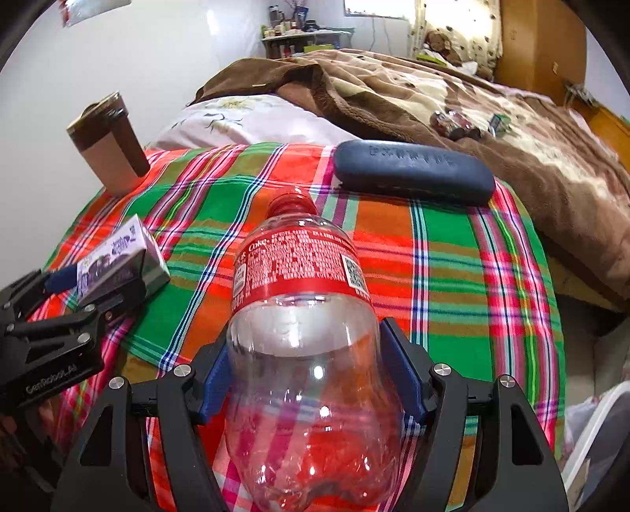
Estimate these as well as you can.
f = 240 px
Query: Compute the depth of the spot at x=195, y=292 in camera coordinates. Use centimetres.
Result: 14.5 cm, roughly.
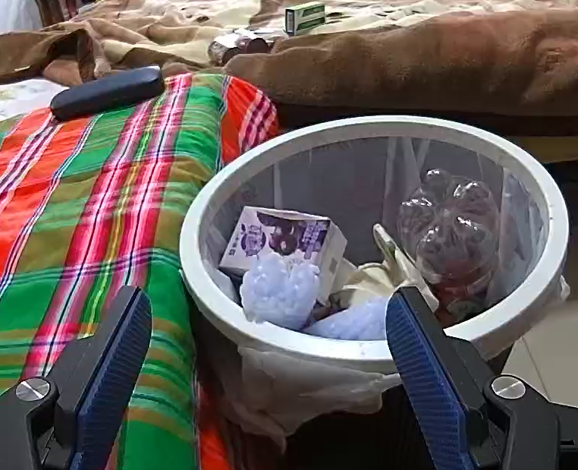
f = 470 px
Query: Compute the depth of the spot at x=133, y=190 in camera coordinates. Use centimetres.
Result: 33.5 cm, roughly.
